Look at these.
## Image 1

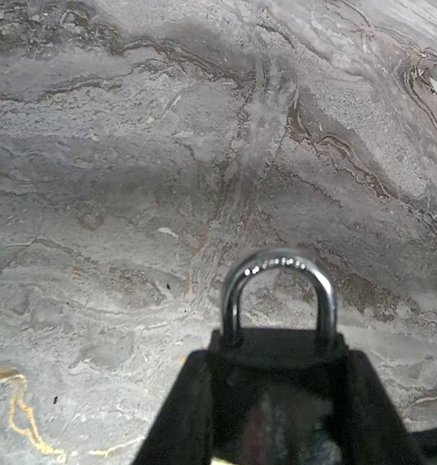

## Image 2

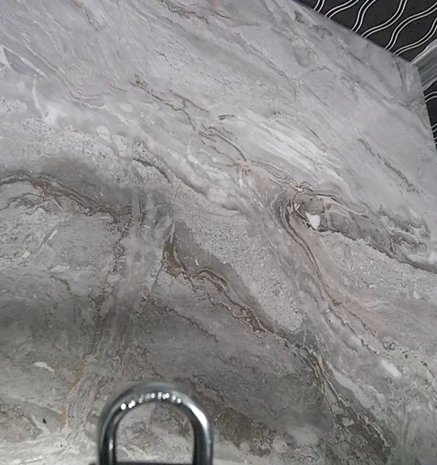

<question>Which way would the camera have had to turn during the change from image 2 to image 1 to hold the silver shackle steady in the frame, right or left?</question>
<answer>Right.</answer>
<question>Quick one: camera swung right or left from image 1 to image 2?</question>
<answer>Right.</answer>
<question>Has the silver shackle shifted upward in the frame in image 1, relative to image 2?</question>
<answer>Yes.</answer>
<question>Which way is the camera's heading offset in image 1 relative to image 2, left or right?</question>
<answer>Left.</answer>
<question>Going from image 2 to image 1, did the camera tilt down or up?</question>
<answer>Down.</answer>
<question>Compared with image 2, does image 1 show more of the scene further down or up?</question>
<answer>Down.</answer>
